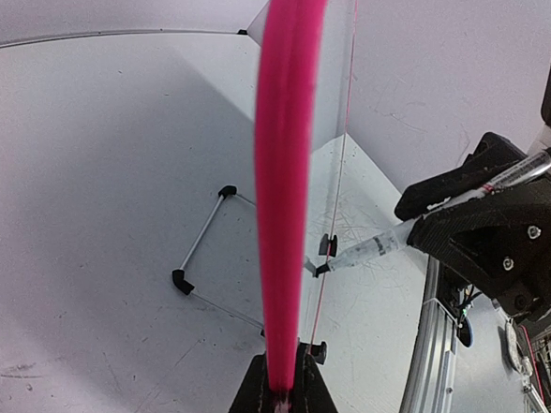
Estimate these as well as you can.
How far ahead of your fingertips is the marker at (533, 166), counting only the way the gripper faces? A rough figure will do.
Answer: Roughly 5 centimetres.
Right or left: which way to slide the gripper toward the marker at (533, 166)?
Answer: That's right.
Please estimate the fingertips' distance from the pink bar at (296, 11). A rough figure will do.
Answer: My estimate: 10 centimetres.
